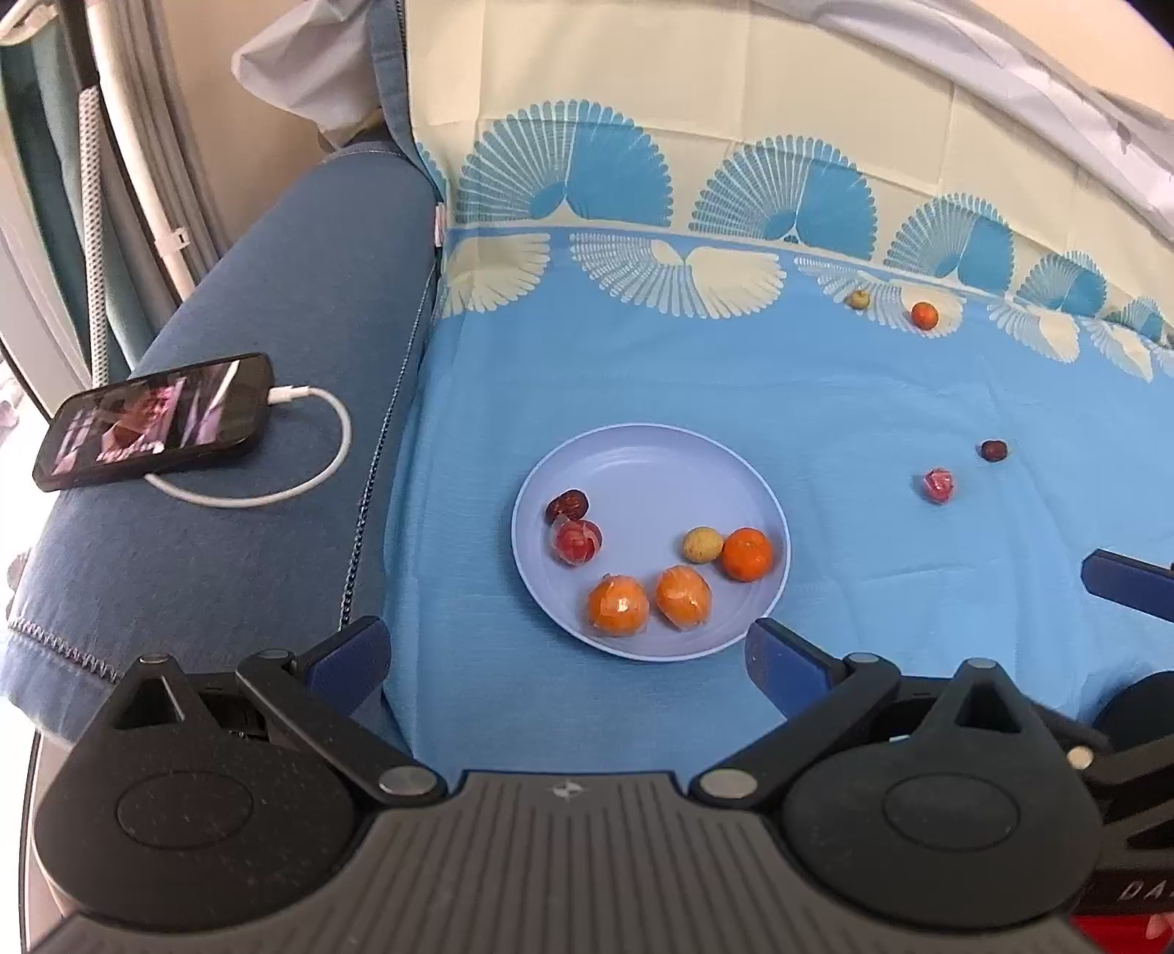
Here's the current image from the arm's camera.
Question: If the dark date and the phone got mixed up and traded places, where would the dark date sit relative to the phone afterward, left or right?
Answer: left

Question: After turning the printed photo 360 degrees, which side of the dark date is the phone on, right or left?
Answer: left

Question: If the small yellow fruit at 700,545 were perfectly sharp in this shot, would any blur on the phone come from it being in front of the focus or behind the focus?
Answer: in front of the focus

